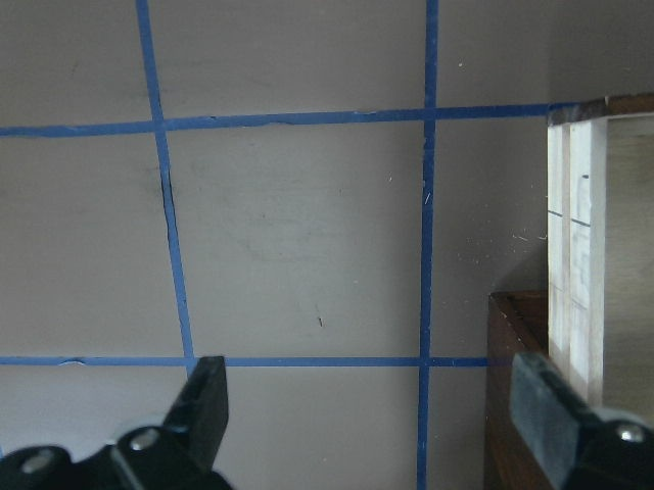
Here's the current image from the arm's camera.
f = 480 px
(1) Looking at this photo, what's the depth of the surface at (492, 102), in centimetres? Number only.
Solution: 40.3
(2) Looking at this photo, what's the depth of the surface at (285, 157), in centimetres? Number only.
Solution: 42.8
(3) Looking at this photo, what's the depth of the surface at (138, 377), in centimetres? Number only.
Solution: 50.1
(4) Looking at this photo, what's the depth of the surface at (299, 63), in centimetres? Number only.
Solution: 40.5
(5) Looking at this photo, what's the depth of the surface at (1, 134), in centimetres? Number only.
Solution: 43.8
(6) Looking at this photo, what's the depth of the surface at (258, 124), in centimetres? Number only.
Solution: 42.1
